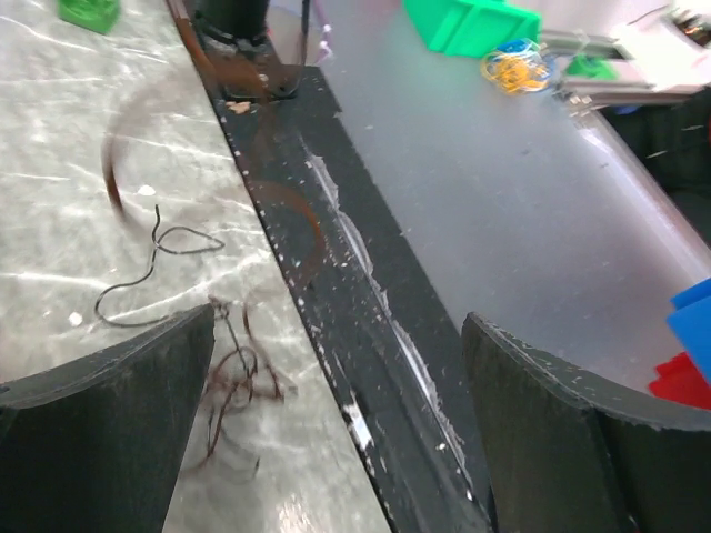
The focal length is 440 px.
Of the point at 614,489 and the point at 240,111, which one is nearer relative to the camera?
the point at 614,489

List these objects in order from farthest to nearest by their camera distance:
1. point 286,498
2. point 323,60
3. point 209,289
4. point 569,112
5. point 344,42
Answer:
point 569,112 > point 344,42 > point 323,60 > point 209,289 > point 286,498

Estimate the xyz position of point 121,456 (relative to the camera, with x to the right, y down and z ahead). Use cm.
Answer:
(-4.9, 4.0, 9.1)

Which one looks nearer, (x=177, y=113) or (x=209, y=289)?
(x=209, y=289)

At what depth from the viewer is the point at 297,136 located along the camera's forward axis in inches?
15.63

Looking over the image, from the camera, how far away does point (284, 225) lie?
346 millimetres

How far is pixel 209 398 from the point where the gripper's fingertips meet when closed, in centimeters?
15.4

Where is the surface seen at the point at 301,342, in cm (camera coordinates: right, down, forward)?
(-3.7, 5.1, 30.5)

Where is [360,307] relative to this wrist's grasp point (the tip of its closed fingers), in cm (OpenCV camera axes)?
(1.1, 1.1, 18.4)

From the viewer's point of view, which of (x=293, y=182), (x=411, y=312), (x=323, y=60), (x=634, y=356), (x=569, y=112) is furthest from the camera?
(x=569, y=112)

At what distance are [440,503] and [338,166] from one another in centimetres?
28.2

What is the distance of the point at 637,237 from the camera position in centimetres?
52.9

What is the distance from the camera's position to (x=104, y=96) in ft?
1.130

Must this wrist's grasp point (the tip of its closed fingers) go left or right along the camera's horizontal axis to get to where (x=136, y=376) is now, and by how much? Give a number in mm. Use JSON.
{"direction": "left", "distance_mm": 43}

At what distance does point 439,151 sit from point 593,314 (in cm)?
22.8

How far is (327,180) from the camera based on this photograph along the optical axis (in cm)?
38.2

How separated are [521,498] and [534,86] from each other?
0.591 m

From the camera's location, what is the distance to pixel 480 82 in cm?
56.7

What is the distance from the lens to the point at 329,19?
1.675 feet

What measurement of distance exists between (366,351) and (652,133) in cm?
84.0

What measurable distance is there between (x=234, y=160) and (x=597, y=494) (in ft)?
1.150

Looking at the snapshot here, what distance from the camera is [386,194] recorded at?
401 mm

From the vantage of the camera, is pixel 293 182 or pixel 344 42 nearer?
pixel 293 182

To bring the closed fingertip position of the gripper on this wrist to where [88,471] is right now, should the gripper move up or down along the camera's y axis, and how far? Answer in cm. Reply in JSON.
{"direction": "down", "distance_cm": 2.0}

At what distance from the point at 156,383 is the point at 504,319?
33.0 cm

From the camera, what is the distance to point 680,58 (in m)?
0.738

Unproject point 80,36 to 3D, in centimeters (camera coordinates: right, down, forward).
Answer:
(-23.3, -19.9, 36.6)
